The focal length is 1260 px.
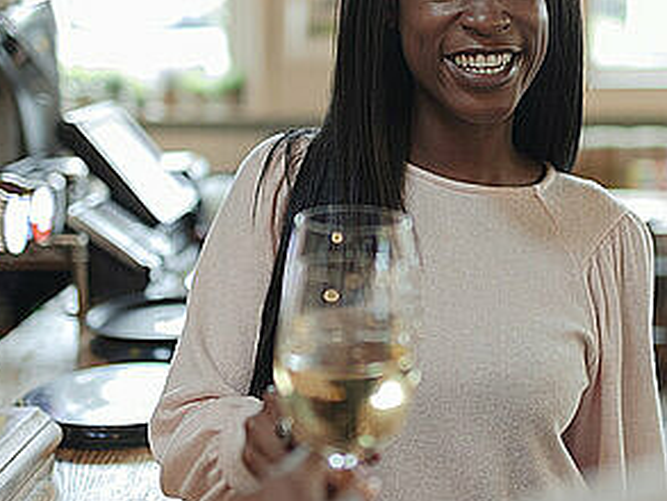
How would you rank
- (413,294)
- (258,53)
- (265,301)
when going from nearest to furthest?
(413,294), (265,301), (258,53)

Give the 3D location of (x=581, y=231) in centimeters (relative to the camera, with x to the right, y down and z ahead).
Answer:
(27, -2, 137)

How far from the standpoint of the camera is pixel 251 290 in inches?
51.5

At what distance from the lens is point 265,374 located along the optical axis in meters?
1.30

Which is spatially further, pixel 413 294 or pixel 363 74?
pixel 363 74

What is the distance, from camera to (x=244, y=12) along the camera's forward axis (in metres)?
6.72

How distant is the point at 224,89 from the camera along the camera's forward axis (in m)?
6.76

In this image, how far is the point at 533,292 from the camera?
4.33ft

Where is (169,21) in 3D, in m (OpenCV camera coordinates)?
(-0.88, -1.23, 6.79)

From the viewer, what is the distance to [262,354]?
1.29m

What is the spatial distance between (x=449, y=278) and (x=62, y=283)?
5.37 ft

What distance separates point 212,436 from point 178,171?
2.15 metres

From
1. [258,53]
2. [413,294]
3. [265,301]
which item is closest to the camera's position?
[413,294]

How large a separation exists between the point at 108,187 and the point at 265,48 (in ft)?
13.3

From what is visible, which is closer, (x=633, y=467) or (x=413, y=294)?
(x=413, y=294)

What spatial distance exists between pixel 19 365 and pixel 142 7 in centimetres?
486

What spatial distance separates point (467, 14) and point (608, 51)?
5.98 meters

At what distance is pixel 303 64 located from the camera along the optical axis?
6.78 m

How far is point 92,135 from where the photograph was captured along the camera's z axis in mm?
2843

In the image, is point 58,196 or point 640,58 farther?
point 640,58

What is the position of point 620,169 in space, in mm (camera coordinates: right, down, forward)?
(1481, -417, 6449)

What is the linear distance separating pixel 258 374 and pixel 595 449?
377 millimetres

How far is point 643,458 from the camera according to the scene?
4.45ft
